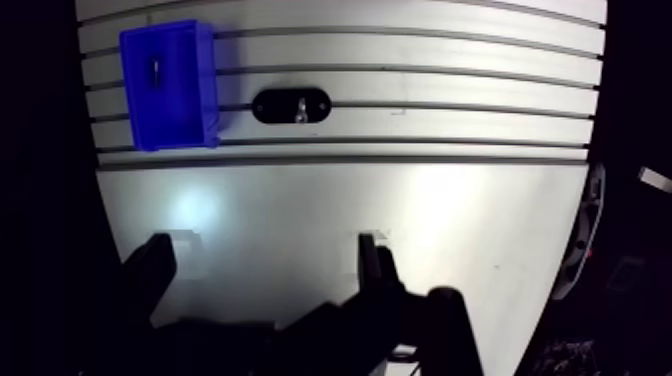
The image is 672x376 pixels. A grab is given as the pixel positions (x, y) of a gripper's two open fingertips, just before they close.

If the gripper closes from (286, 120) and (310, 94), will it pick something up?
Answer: Yes

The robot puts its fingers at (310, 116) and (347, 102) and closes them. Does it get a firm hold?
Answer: No

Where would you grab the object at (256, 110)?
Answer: [[291, 92], [297, 129]]

